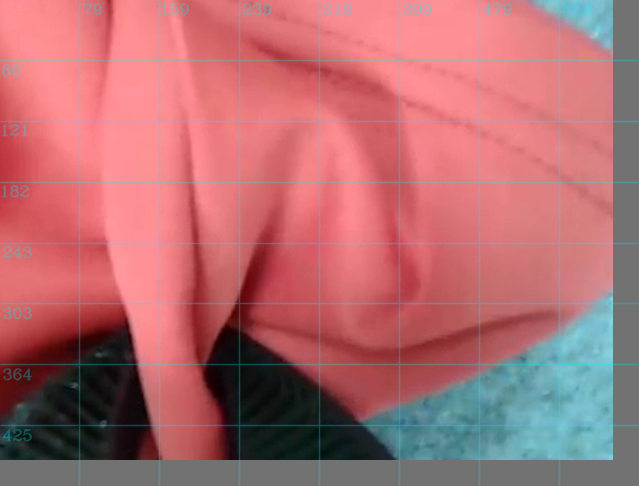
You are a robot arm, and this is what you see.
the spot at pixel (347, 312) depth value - 12 centimetres
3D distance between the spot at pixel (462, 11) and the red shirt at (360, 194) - 3 centimetres
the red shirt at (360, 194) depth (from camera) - 12 centimetres
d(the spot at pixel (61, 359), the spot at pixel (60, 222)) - 3 centimetres
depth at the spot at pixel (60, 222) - 12 centimetres
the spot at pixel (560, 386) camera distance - 14 centimetres
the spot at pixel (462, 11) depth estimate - 11 centimetres
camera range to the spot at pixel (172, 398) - 12 centimetres
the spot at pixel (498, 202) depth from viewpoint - 12 centimetres
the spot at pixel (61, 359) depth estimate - 13 centimetres
